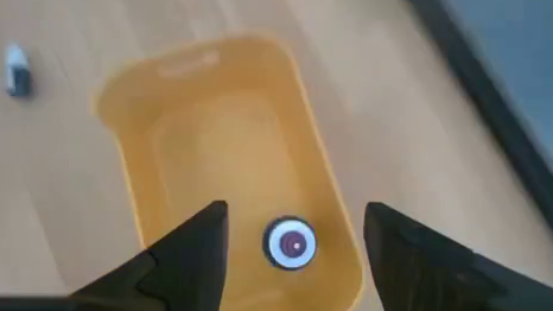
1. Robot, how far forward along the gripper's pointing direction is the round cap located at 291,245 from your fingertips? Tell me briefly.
90 mm forward.
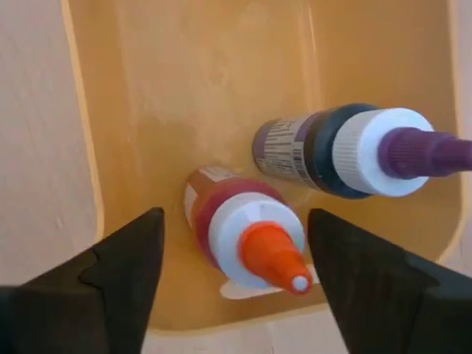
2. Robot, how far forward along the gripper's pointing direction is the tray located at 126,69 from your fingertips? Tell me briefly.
88 mm forward.
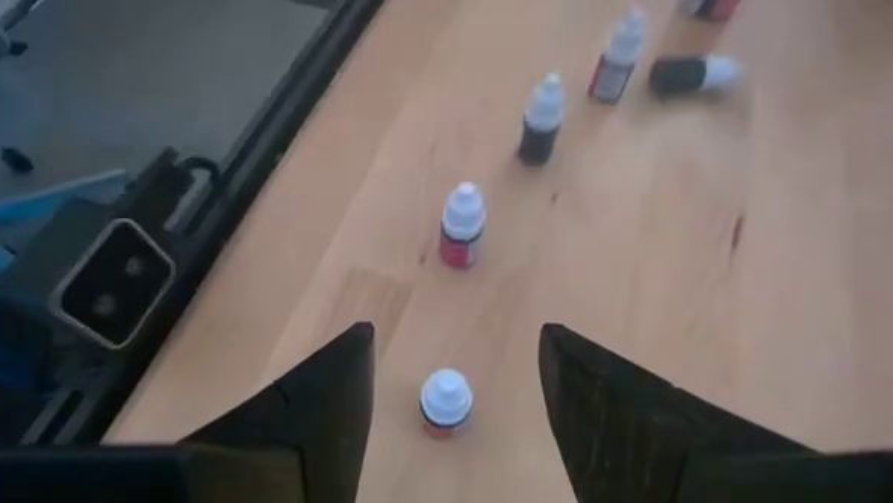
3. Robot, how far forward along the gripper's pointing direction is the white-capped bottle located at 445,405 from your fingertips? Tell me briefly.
43 mm forward.
